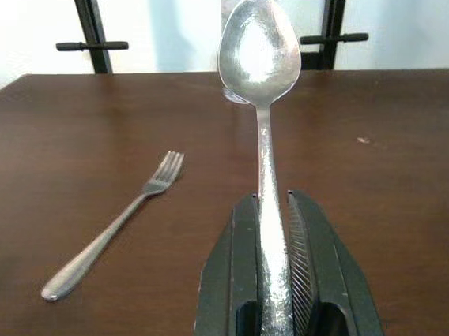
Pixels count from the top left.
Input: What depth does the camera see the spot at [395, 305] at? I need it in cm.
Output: 19.3 cm
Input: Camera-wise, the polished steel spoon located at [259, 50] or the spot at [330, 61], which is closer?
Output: the polished steel spoon located at [259, 50]
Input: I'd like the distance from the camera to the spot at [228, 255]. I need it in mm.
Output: 76 mm
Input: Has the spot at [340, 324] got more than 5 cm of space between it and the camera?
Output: yes
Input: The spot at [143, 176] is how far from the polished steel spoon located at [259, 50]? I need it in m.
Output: 0.199 m
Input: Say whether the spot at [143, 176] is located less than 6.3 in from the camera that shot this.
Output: no
